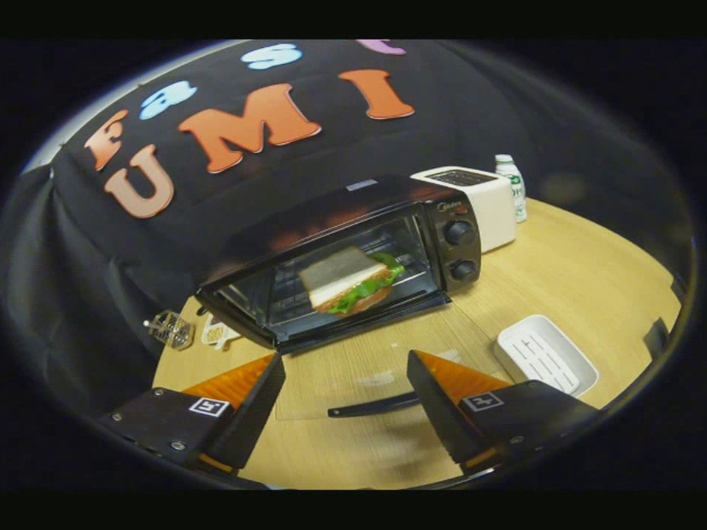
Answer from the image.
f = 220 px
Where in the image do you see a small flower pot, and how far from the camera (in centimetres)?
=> I can't find the small flower pot in this picture.
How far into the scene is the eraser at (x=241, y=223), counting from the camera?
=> I don't see the eraser anywhere in the frame.
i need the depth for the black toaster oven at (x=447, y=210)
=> ~21.5 cm.
